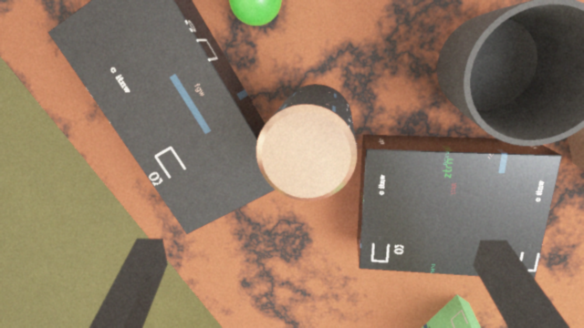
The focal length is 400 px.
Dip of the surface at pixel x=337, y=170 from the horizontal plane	0°
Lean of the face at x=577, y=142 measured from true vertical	0°
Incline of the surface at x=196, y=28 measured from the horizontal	89°
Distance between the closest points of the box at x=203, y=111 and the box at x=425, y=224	0.067 m
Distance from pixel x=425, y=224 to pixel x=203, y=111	0.209 m
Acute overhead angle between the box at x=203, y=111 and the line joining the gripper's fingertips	60°
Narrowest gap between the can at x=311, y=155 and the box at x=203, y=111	0.012 m
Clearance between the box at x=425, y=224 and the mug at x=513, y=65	0.019 m
